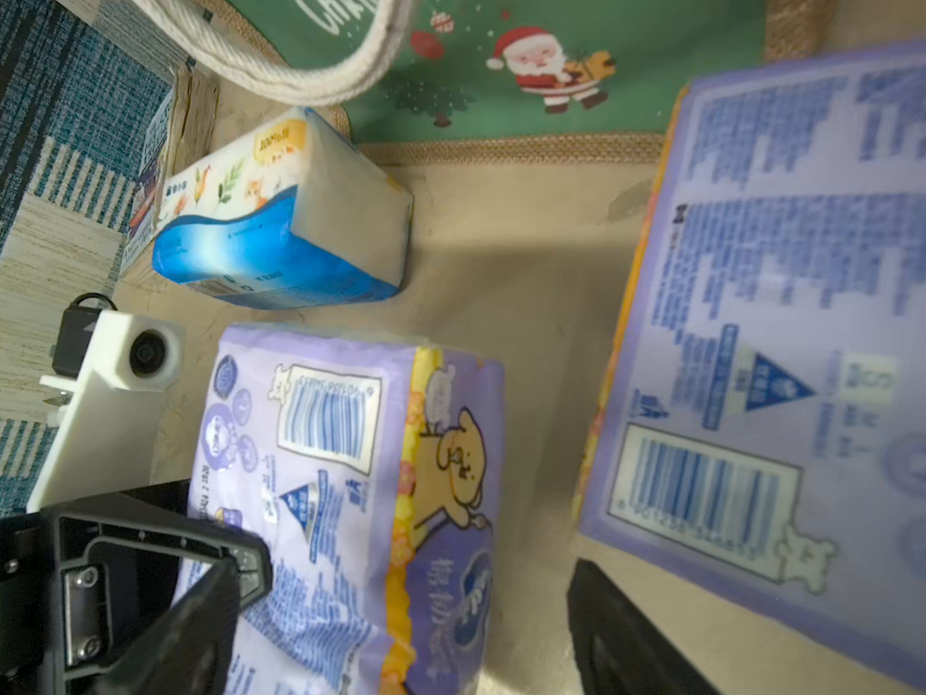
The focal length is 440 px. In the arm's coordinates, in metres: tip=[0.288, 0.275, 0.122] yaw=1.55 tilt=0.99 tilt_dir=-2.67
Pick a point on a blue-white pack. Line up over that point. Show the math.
Blue-white pack: pixel (285, 226)
Where the gripper would land: (495, 577)
Offset right in the image ~ -0.077 m
Offset up in the image ~ 0.127 m
Image right, in the arm's axes = (cos(yaw), sin(yaw)) = (cos(1.55), sin(1.55)) = (0.021, 1.000)
Image up, in the arm's axes = (-sin(yaw), cos(yaw)) = (-1.000, 0.021)
Move = offset right * image right + offset up * image up = -0.077 * (0.021, 1.000) + 0.127 * (-1.000, 0.021) = (-0.129, -0.074) m
Target = tip + move = (0.288, 0.275) + (-0.129, -0.074) = (0.159, 0.201) m
Distance to move = sqrt((-0.129)**2 + (-0.074)**2) = 0.149 m
Already lined up (within 0.02 m)? 0.149 >= 0.02, so no
